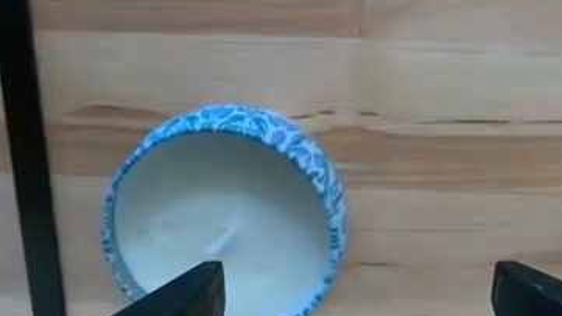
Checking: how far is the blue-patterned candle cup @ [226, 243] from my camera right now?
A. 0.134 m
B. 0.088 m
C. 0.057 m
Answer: A
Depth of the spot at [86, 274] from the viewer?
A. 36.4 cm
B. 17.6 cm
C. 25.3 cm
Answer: B
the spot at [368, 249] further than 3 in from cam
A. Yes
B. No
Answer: A
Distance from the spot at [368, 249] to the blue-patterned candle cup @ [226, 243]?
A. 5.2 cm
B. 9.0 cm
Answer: A
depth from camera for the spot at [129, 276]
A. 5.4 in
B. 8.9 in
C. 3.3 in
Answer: A
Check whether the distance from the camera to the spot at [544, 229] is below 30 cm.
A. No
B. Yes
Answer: B
